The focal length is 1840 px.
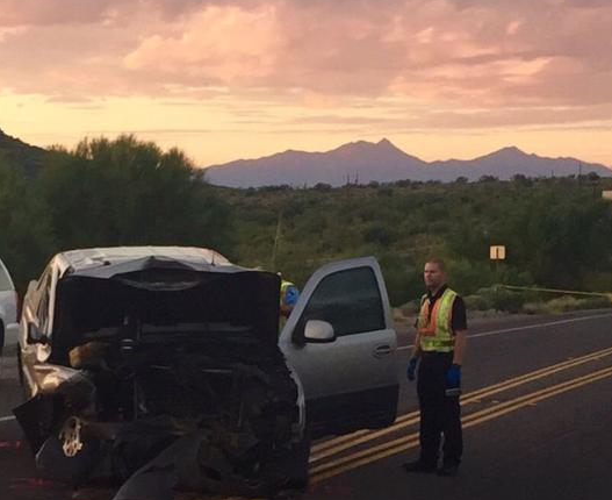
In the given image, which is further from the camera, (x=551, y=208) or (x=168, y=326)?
(x=551, y=208)

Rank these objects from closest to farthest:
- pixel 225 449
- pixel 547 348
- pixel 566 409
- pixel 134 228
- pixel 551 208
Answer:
pixel 225 449
pixel 566 409
pixel 547 348
pixel 134 228
pixel 551 208

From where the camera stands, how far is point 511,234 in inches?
3056

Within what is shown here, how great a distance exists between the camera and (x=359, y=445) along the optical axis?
17556mm

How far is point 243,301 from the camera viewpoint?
48.8 ft

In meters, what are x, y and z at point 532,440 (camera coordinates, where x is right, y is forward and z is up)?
(2.32, 18.86, -1.94)

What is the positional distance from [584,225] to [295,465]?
66152mm

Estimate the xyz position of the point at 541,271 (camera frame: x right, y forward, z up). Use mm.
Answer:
(9859, 77026, -899)

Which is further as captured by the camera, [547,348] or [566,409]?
[547,348]

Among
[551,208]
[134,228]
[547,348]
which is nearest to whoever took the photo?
[547,348]

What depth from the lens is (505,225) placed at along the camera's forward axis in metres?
77.8

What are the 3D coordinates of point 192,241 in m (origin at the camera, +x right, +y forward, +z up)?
(-2.87, 46.44, 0.22)

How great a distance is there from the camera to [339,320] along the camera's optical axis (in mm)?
15900

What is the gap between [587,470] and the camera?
16.4 metres

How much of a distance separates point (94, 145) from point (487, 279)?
2498 centimetres

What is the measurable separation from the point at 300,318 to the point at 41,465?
8.83 feet

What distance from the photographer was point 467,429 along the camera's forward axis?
1965 cm

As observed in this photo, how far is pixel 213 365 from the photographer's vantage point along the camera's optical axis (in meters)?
14.2

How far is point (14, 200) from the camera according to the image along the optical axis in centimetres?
4014

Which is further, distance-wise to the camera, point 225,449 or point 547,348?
point 547,348

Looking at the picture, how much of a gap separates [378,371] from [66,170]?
31658mm

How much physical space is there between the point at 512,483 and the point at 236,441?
2.78 meters

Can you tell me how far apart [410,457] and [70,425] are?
3.94 m
